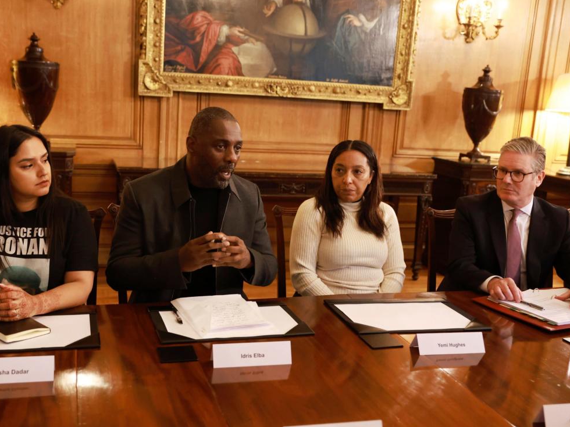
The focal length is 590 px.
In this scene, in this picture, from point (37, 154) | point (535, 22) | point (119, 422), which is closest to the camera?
point (119, 422)

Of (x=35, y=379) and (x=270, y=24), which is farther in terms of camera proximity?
(x=270, y=24)

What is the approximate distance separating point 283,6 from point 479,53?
1777 millimetres

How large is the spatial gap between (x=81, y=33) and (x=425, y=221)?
3.01 m

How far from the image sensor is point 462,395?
1285 millimetres

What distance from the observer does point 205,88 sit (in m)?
4.40

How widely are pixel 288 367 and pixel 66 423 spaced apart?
1.69 ft

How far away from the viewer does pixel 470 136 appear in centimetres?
480

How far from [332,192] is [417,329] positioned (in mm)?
950

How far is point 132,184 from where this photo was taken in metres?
2.11

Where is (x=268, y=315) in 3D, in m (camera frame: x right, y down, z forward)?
(-0.05, 0.30, 1.70)

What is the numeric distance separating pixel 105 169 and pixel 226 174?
2565mm

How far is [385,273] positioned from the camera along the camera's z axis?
2.54 m

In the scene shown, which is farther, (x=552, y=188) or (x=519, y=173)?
(x=552, y=188)

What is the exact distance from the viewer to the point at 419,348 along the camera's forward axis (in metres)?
1.50

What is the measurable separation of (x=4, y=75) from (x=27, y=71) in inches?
19.2

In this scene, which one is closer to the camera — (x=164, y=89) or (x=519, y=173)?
(x=519, y=173)

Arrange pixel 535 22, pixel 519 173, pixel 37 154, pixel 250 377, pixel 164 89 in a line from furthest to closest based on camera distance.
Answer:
pixel 535 22, pixel 164 89, pixel 519 173, pixel 37 154, pixel 250 377

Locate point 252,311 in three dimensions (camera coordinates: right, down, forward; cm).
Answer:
(-9, 28, 166)

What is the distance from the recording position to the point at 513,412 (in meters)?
1.23

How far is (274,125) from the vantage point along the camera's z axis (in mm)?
4722

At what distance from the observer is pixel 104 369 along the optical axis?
4.18 ft

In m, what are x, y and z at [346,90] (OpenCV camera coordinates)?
(0.49, -0.98, 4.72)
